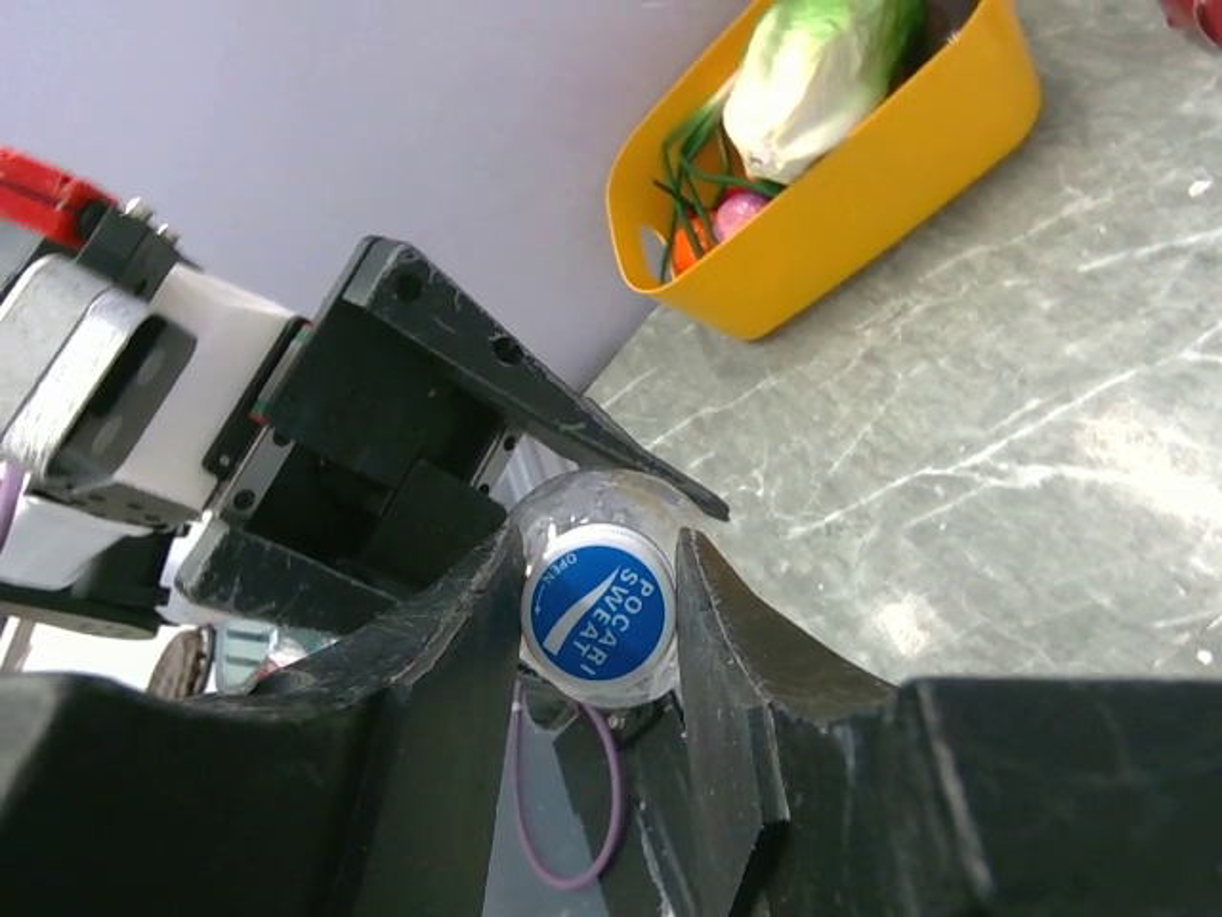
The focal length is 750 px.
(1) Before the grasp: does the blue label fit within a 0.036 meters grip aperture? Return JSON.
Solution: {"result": true}
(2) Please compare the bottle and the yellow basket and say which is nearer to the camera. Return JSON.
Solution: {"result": "bottle"}
